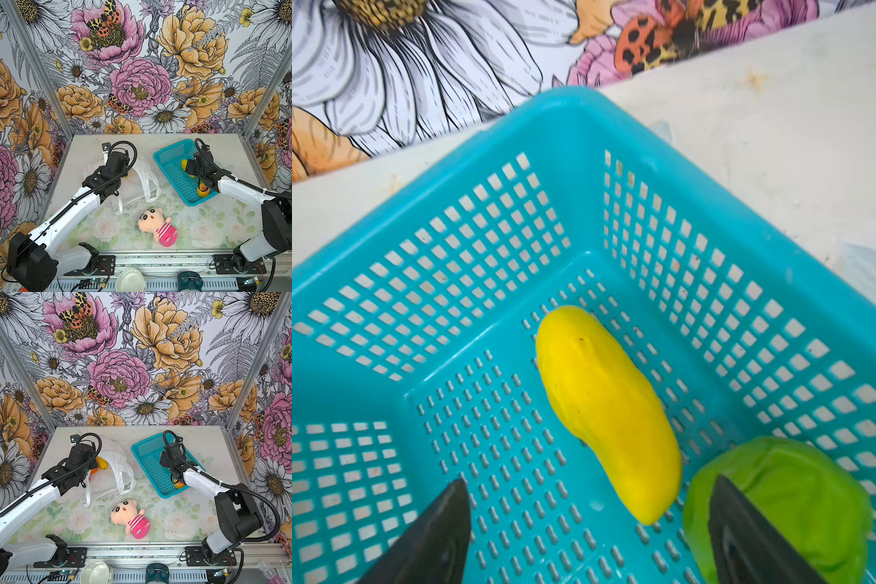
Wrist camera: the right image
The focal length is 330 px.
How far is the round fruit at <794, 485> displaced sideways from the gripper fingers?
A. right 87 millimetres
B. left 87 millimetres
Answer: A
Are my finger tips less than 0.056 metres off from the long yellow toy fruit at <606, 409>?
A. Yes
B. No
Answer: B
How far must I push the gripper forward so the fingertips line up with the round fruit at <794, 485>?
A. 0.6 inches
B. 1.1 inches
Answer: B
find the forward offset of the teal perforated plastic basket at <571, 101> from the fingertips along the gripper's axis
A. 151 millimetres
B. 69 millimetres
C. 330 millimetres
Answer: A
